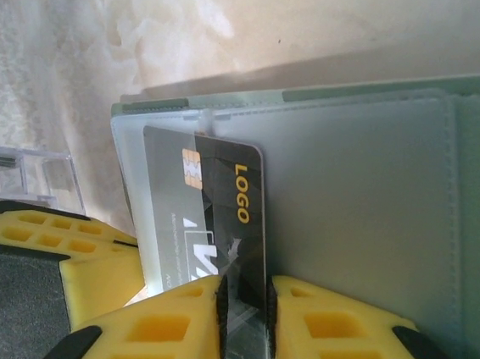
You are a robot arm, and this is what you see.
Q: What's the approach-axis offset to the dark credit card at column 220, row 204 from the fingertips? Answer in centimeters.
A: 1.0 centimeters
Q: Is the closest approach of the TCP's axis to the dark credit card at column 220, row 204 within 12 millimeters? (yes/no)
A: no
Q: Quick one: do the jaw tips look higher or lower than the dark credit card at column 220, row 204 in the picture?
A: lower
